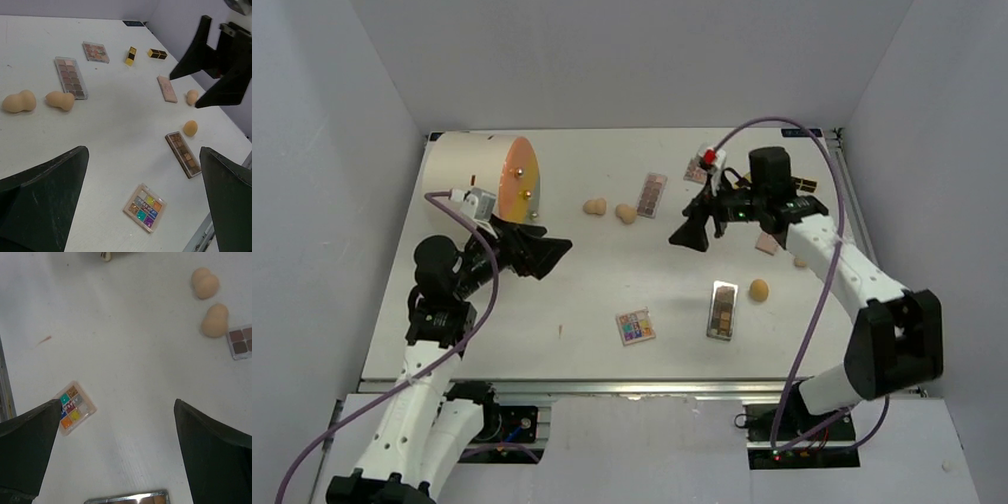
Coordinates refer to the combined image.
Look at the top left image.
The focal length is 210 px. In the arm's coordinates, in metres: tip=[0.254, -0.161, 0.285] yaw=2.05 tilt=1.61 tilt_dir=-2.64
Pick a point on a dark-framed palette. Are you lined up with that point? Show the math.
Dark-framed palette: at (183, 154)
Going straight down, the gripper lands at: (68, 236)
Offset right in the image ≈ 0.240 m
Offset up in the image ≈ 0.230 m
Image right, in the arm's axes = (cos(yaw), sin(yaw)) = (cos(2.05), sin(2.05)) = (-0.461, 0.887)
Image up, in the arm's axes = (-sin(yaw), cos(yaw)) = (-0.887, -0.461)
Move = offset right × image right + offset up × image up = 0.240 × (-0.461, 0.887) + 0.230 × (-0.887, -0.461) = (-0.315, 0.107) m
Goal = tip + move = (0.254, -0.161) + (-0.315, 0.107) = (-0.061, -0.054) m
Length of the move = √((-0.315)² + 0.107²) = 0.333 m
Lined up (within 0.02 m)? 0.333 ≥ 0.02, so no
